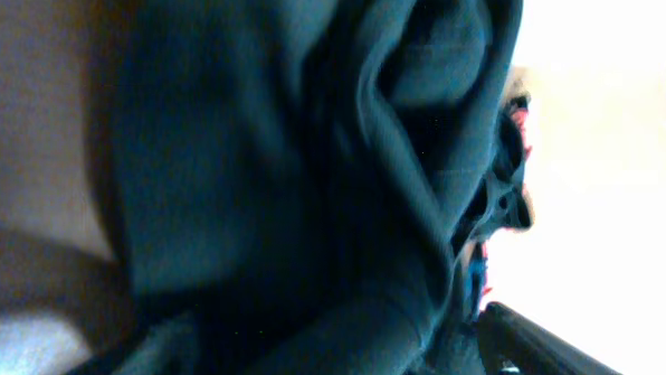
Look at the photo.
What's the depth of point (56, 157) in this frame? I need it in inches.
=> approx. 2.7 in
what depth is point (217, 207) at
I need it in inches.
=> approx. 3.4 in
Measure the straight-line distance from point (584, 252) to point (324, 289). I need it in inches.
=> approx. 39.3 in
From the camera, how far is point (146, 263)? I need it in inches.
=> approx. 3.3 in
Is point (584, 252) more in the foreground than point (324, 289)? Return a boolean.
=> false
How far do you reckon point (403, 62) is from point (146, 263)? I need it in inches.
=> approx. 3.3 in
